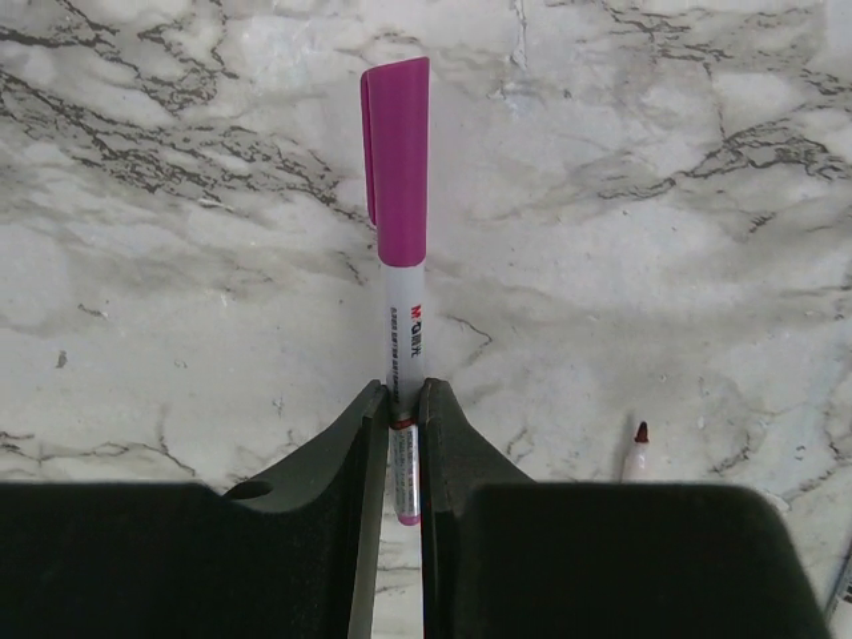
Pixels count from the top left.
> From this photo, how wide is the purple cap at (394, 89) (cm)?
Somewhere near 1.3 centimeters.
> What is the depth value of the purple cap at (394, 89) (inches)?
It's 3.7 inches away.
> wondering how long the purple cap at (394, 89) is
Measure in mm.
Around 40 millimeters, longest side.
